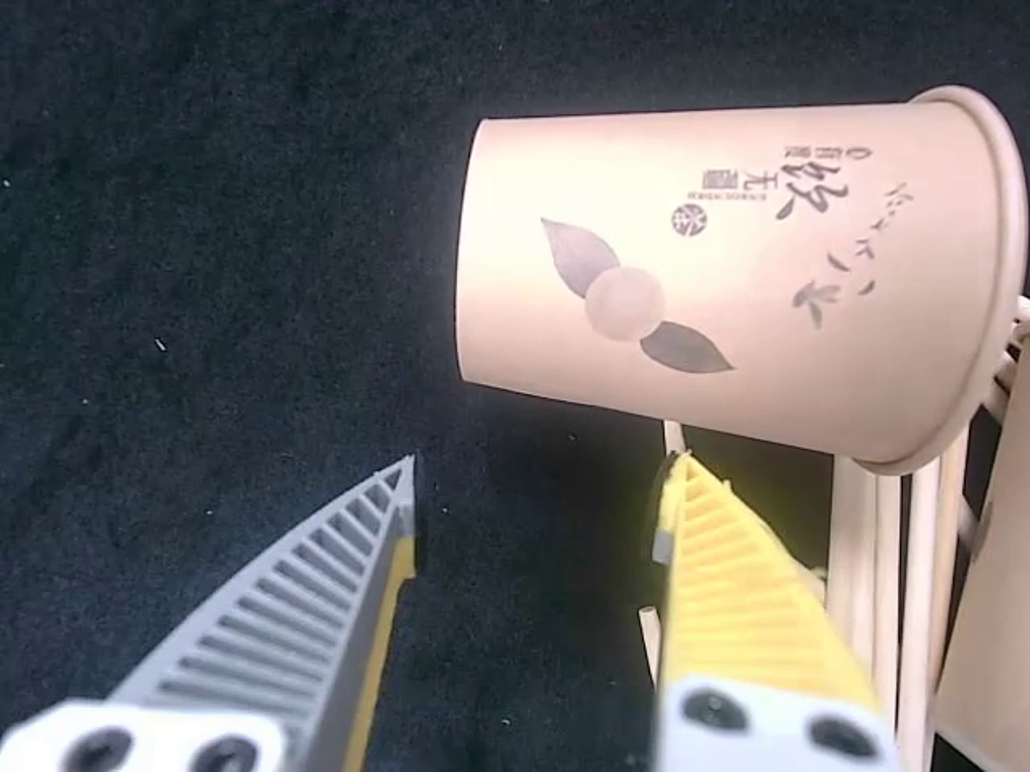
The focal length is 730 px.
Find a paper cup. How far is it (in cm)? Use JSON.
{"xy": [726, 274], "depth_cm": 11.6}
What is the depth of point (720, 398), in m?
0.126
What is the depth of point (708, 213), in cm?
11.7
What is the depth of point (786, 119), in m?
0.122
